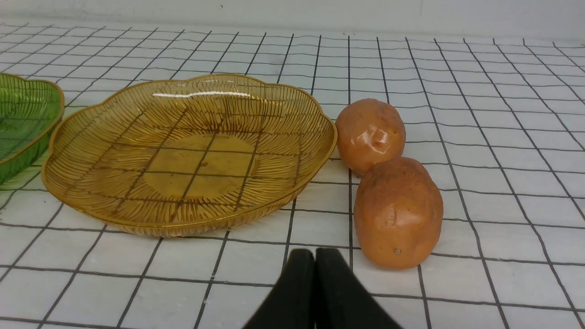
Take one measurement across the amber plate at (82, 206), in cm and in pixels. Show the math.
Actual span ≈ 24.3 cm
Opposite edges: (41, 173), (337, 139)
Span in pixels = √((337 - 41)² + (173 - 139)²) = 298 px
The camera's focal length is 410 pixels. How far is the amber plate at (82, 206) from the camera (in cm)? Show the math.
Depth = focal length × actual span / span in pixels = 410 × 24.3 / 298 = 33.4 cm
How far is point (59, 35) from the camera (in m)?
0.70
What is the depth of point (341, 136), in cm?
37.3
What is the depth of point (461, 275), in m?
0.30
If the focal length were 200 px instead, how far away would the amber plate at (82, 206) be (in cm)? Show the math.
Depth = focal length × actual span / span in pixels = 200 × 24.3 / 298 = 16.3 cm
